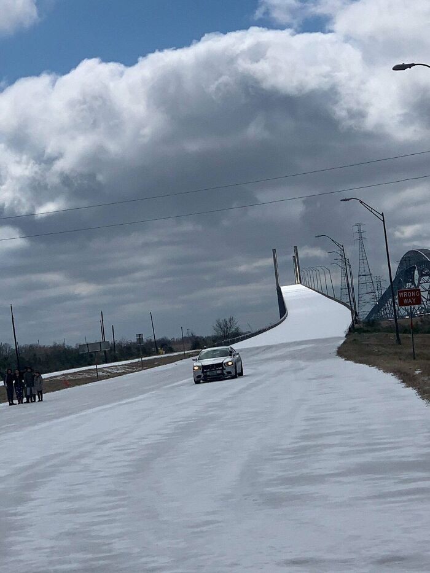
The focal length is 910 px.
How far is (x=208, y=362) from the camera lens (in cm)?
3891

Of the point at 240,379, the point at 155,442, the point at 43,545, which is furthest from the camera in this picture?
the point at 240,379

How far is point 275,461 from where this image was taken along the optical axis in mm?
12164

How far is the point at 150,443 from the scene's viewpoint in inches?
618

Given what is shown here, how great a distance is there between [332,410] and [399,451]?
6.75m

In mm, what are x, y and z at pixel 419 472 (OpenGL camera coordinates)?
(2305, -2094, -10266)

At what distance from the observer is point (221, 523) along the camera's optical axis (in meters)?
8.41

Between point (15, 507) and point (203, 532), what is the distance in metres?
3.15

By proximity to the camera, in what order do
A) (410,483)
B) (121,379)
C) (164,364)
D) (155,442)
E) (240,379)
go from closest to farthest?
(410,483), (155,442), (240,379), (121,379), (164,364)

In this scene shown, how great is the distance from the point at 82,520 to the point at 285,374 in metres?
28.9

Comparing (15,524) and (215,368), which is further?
(215,368)

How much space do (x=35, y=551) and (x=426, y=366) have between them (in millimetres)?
25609

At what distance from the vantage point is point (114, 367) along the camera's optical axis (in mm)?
78312

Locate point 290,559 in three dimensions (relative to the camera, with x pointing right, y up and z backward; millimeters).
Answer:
(565, -2037, -6801)

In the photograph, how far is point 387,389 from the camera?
76.8 feet

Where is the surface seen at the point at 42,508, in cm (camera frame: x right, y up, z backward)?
(-192, -246, -1012)

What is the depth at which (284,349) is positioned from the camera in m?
69.3

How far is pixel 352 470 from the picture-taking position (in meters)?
10.8

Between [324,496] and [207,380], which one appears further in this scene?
[207,380]

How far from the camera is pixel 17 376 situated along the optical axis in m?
41.7

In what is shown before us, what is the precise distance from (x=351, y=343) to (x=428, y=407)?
4793 centimetres

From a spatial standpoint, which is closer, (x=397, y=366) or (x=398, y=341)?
(x=397, y=366)

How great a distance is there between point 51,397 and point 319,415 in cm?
2630
